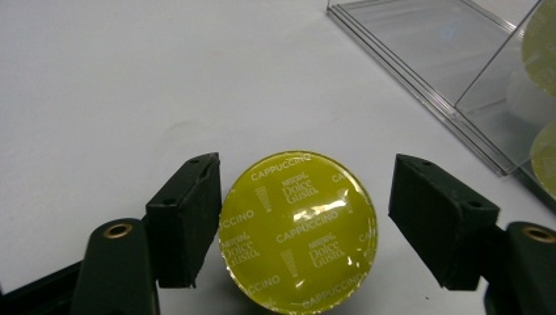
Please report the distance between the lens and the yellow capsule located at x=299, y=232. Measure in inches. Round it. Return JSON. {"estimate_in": 4}
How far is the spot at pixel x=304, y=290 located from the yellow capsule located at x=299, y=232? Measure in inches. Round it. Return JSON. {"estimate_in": 1}
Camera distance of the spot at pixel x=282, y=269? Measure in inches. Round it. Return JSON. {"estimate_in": 4}
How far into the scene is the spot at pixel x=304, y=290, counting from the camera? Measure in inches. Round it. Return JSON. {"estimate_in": 4}
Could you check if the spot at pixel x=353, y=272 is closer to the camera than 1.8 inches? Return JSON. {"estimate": false}
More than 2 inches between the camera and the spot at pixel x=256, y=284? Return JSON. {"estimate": true}
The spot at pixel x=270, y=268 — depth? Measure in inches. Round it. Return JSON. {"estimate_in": 4}
